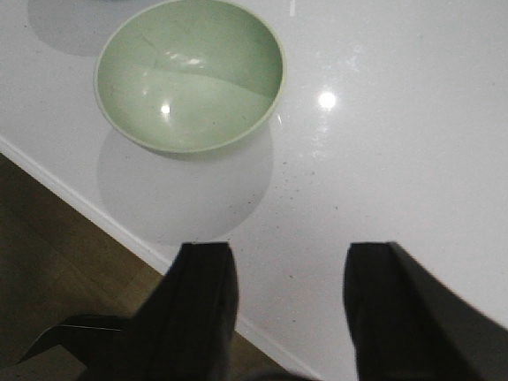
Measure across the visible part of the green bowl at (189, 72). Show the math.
Physical size ≈ 12.8 cm
Edges: (94, 75), (283, 75)
Size in the image = 283 − 94 = 189 px
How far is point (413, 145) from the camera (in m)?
0.35
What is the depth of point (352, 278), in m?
0.10
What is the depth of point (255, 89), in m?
0.35
